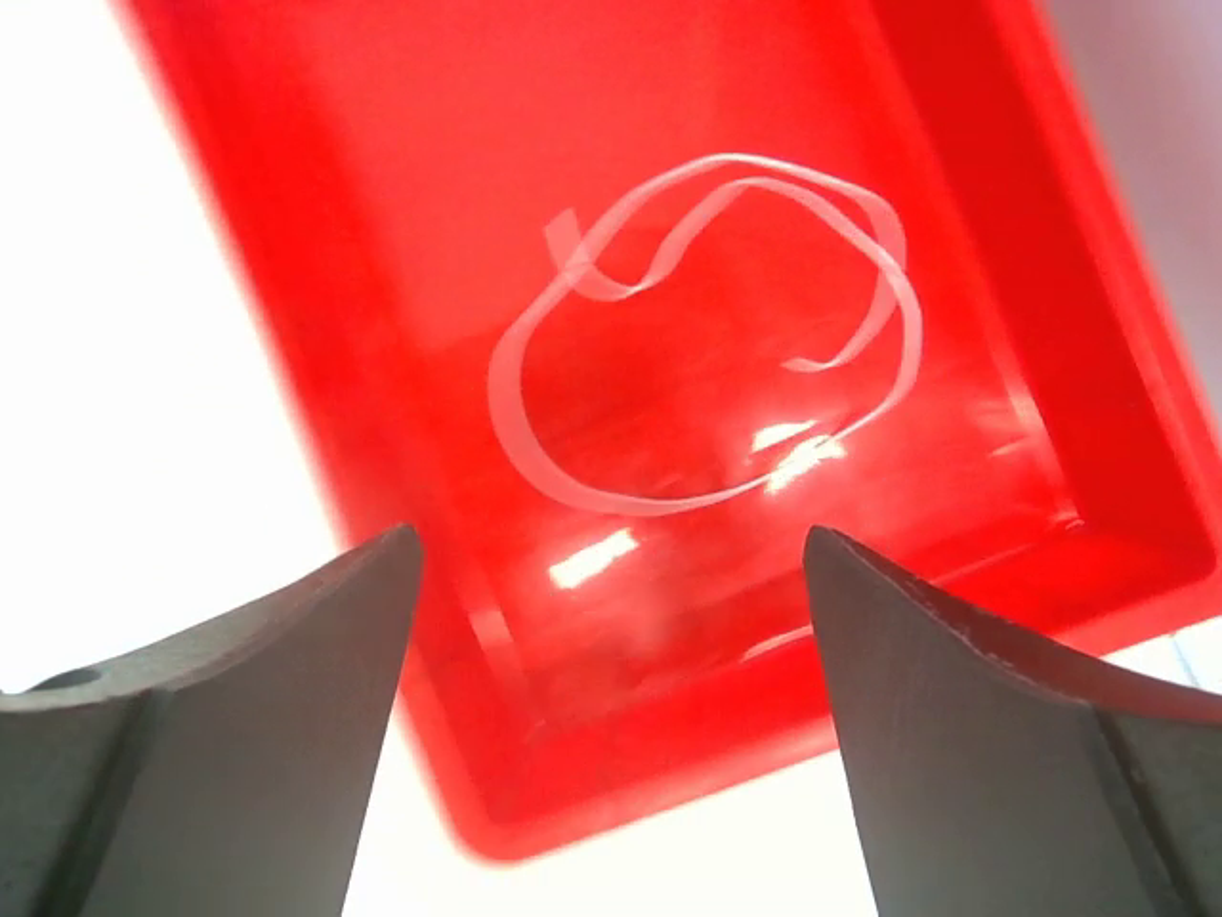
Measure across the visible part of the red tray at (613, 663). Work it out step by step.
Physical size ≈ 28.5 cm
Edges: (317, 447), (1088, 143)
Size in pixels = √((1088 − 317)² + (447 − 143)²) = 829 px
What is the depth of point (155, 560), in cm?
36.4
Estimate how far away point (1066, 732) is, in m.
0.064
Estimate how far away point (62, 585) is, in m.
0.370
